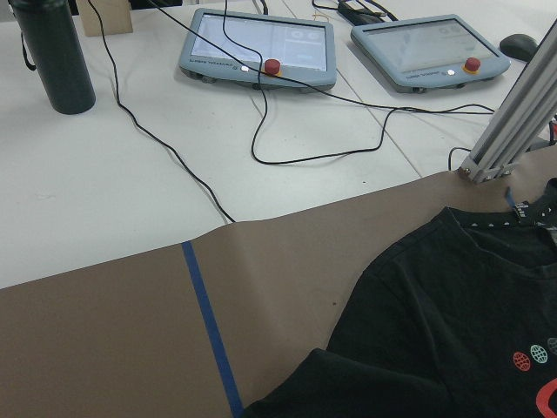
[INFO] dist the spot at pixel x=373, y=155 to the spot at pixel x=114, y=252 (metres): 0.44
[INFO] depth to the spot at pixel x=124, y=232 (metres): 0.55
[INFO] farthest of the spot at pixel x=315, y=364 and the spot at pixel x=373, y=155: spot at pixel x=373, y=155
